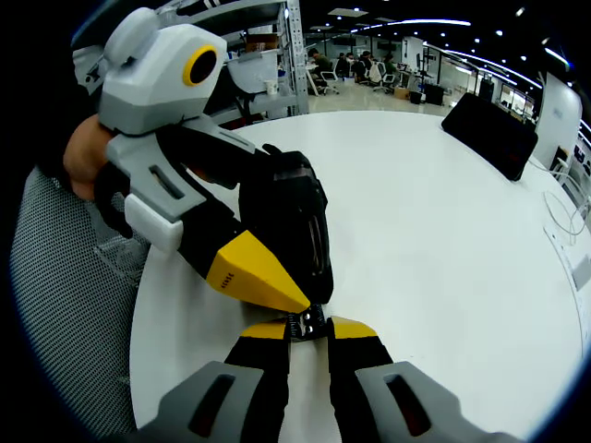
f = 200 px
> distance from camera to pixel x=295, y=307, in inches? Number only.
3.5
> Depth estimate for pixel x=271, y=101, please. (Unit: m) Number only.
0.764
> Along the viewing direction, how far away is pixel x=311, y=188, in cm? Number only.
9.2
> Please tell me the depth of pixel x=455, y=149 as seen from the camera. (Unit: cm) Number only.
26.9
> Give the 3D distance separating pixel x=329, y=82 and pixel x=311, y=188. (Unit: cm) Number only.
474.9
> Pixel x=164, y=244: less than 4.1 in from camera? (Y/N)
Y
